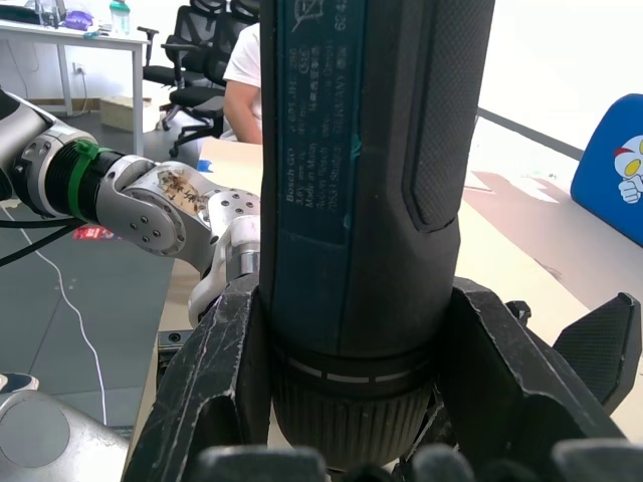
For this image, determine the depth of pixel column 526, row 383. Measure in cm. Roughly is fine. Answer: Approx. 6 centimetres.
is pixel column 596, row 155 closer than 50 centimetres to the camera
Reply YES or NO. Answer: NO.
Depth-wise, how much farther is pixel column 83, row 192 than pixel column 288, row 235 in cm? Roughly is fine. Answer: Approx. 22 centimetres.
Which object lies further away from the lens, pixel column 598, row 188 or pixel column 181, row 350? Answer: Pixel column 598, row 188.
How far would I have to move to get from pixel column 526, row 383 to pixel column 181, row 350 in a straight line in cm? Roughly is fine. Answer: Approx. 5 centimetres.
